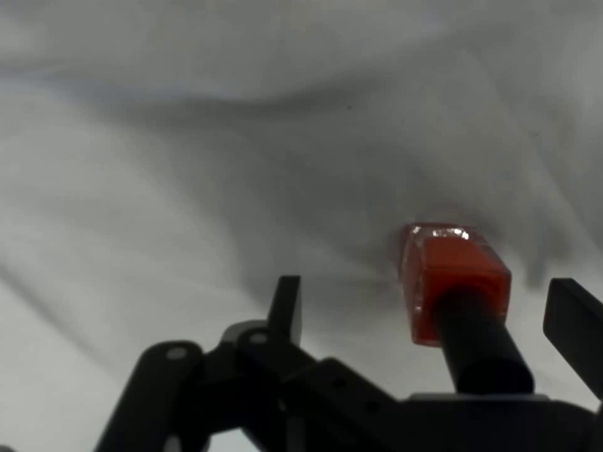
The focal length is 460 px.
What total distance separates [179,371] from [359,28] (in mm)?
116

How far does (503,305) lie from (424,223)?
0.154 feet

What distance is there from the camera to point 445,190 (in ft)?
0.537

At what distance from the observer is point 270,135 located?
166mm

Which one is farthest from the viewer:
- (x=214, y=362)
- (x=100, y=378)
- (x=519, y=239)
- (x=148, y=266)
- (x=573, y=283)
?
(x=100, y=378)

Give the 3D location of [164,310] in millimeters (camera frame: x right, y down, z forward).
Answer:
(-56, 35, 197)

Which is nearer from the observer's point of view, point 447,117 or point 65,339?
point 447,117

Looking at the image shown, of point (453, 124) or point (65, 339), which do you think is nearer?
point (453, 124)

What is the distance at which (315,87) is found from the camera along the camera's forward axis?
0.158 m

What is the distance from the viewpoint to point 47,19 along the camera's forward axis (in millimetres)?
162

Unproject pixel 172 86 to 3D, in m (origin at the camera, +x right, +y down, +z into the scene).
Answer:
(-0.044, -0.048, 0.164)

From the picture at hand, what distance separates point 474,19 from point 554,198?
6.8 cm

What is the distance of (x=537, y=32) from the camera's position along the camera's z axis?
0.468ft

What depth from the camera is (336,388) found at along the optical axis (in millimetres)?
89

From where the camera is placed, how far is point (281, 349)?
0.112 meters

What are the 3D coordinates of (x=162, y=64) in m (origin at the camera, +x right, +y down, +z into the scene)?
(-0.047, -0.055, 0.162)

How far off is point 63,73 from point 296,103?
0.266 feet

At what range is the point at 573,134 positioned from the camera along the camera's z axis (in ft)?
0.496

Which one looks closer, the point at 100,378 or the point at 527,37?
the point at 527,37

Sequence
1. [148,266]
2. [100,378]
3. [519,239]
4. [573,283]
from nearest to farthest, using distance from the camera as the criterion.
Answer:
[573,283], [519,239], [148,266], [100,378]

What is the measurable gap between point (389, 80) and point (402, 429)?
0.377 ft

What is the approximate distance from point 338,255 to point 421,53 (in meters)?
0.078

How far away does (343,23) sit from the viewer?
0.491ft
